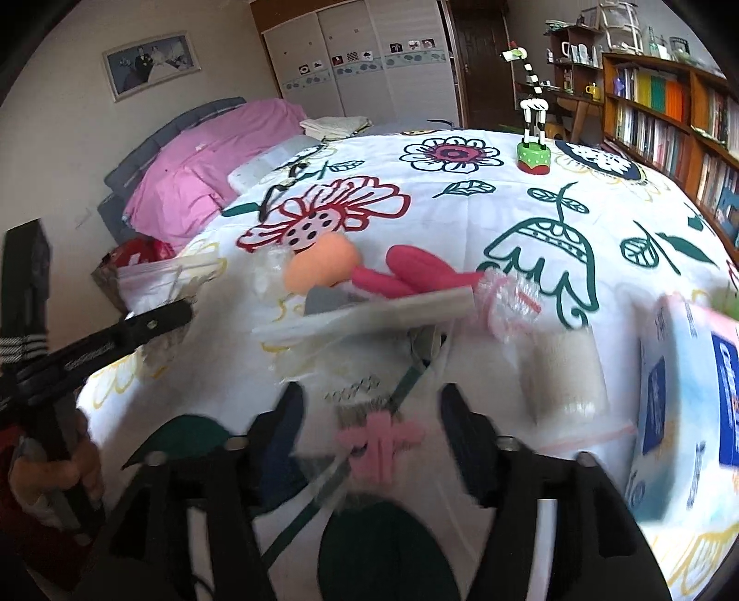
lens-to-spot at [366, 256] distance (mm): 230
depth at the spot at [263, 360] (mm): 184
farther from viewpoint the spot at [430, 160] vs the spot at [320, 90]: spot at [320, 90]
